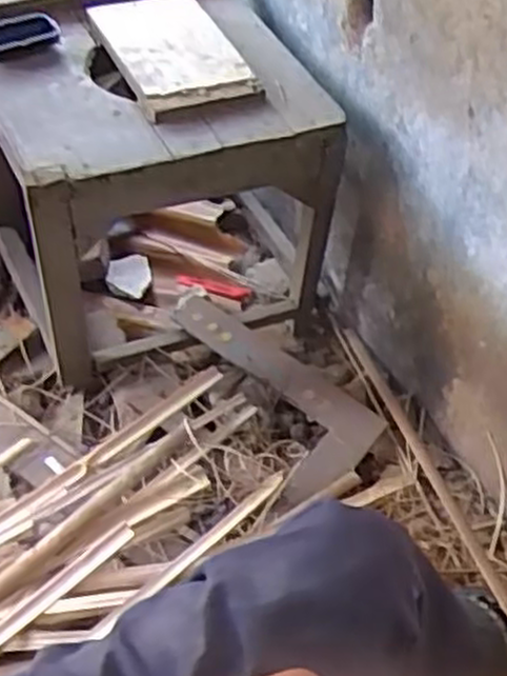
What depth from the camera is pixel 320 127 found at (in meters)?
1.058

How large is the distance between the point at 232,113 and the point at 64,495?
0.539 meters

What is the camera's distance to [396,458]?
1.201 m

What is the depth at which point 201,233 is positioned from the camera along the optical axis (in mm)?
1514

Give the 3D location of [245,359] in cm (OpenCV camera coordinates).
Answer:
(-1.1, 3.4, 128.4)

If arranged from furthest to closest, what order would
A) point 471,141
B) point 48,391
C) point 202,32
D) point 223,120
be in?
point 48,391 > point 202,32 > point 223,120 > point 471,141

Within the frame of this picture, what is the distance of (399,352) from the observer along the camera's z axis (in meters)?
1.271

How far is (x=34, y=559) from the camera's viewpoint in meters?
1.016

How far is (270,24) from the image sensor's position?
124.8 cm

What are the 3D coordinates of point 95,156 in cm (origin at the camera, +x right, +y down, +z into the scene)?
(-18.5, -21.4, 100.4)

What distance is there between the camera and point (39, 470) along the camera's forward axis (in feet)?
3.833

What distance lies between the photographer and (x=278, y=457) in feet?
3.701

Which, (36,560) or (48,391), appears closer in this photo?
(36,560)

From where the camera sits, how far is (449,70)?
0.937 meters

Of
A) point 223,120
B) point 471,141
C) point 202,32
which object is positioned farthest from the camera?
point 202,32

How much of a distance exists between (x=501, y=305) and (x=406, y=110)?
10.77 inches

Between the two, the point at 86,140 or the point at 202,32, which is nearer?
the point at 86,140

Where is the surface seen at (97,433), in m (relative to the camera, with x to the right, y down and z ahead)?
(-0.233, 0.143, 1.262)

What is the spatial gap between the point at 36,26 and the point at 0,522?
64.6 centimetres

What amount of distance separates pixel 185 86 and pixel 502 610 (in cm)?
76.3

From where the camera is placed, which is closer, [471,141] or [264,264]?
[471,141]

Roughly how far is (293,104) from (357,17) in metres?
0.147

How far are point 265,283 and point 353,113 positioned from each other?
38.7 cm
